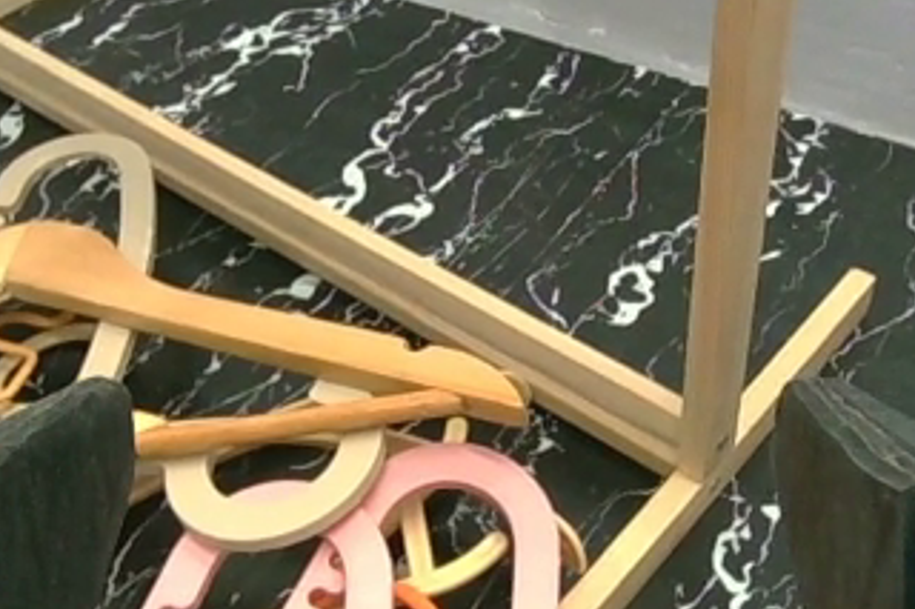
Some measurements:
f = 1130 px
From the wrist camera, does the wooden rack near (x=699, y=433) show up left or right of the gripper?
right
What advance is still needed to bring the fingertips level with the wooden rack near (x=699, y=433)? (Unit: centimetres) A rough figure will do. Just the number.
14
